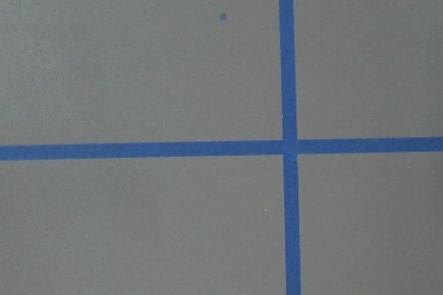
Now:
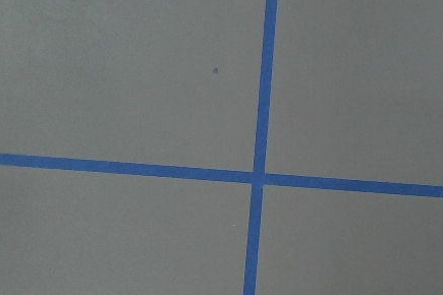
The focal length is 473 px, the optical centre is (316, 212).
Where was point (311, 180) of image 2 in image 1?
[356, 143]
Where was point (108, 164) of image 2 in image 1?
[100, 147]
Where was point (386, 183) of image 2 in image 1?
out of view
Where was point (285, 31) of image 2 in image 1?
out of view
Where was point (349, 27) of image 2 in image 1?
out of view
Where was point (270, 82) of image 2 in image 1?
[293, 26]
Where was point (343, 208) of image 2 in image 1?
[400, 174]
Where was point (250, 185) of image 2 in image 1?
[280, 157]
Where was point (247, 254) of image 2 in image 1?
[287, 244]
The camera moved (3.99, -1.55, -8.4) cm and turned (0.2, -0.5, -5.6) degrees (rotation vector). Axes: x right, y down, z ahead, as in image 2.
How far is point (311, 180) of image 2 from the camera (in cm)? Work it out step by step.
Same point in image 1: (356, 143)
Lens distortion: small
Corrected for the turn = (356, 143) rotated by (-0.2, 0.5, 5.6) degrees = (367, 149)
Shift in x = 367 − 311 = 56 px
Pixels from centre = 367 − 316 = 51 px
Depth = (focal length × move right − pixels from centre × move ahead) / shift = (473 × 3.99 − 51 × (-8.4)) / 56 = (1887.27 − (-428.4)) / 56 = 2315.67 / 56 = 41.4 cm
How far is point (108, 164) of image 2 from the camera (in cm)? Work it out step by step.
Same point in image 1: (100, 147)
Lens distortion: small
Corrected for the turn = (100, 147) rotated by (-0.2, 0.5, 5.6) degrees = (112, 128)
Shift in y = 128 − 164 = -36 px
Pixels from centre = 128 − 212 = -84 px
Depth = (focal length × move down − pixels from centre × move ahead) / shift = (473 × (-1.55) − (-84) × (-8.4)) / (-36) = (-733.15 − 705.6) / (-36) = -1438.75 / (-36) = 40.0 cm
